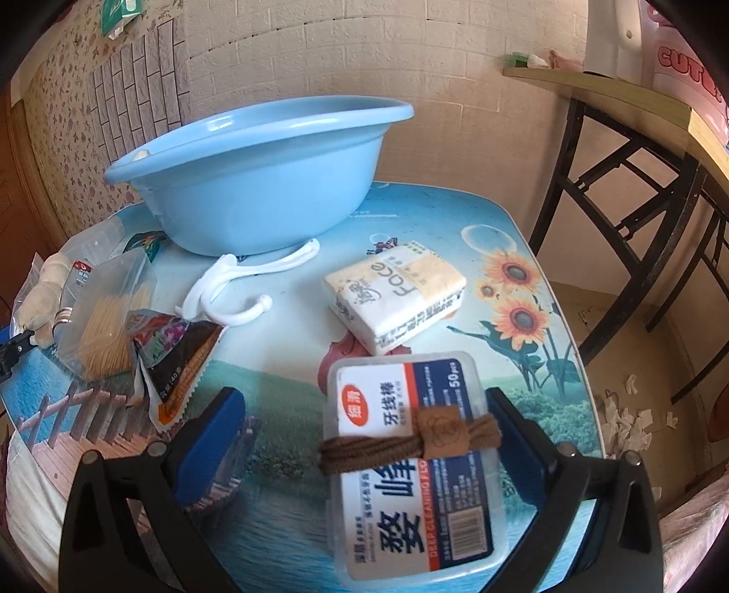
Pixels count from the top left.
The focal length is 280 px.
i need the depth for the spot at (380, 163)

approx. 0.690 m

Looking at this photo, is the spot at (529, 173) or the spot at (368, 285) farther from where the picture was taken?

the spot at (529, 173)

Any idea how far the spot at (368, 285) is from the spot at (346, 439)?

approx. 0.077 m

